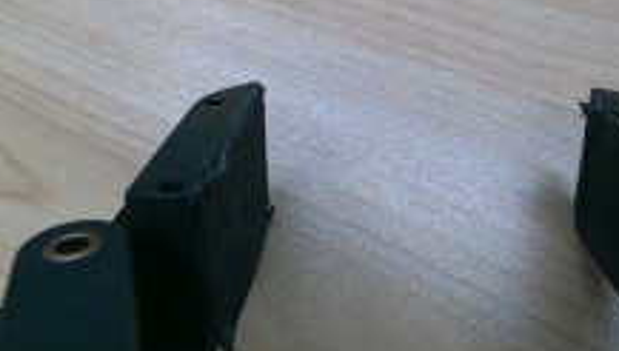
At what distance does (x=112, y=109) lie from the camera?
0.120 metres

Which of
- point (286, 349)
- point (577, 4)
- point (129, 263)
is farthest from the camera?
point (577, 4)

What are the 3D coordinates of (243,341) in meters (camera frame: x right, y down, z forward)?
(-0.010, 0.025, 0.101)

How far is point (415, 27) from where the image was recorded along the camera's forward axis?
12.2 centimetres

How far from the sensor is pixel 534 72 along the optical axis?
0.380ft

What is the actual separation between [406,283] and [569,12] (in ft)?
0.217

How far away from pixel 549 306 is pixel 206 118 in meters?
0.061

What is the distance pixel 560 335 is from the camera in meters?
0.096

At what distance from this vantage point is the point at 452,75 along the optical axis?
4.61 inches

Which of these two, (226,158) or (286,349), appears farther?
(286,349)

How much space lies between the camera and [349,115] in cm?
11.6

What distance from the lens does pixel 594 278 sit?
0.099m

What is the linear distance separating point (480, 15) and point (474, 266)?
5.2cm

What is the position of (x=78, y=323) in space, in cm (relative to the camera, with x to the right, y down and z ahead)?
(-1.9, 1.2, 5.6)

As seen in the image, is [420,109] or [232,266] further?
[420,109]

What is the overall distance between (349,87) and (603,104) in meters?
0.049

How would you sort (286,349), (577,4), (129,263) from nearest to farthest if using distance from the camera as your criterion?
(129,263) < (286,349) < (577,4)

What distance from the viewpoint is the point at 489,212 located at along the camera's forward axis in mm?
106

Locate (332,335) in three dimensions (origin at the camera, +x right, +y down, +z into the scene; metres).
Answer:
(0.004, 0.025, 0.100)

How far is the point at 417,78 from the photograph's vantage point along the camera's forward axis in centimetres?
11.8

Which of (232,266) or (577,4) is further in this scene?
(577,4)

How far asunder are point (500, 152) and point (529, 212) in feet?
0.039

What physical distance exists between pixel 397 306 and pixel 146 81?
0.064 metres
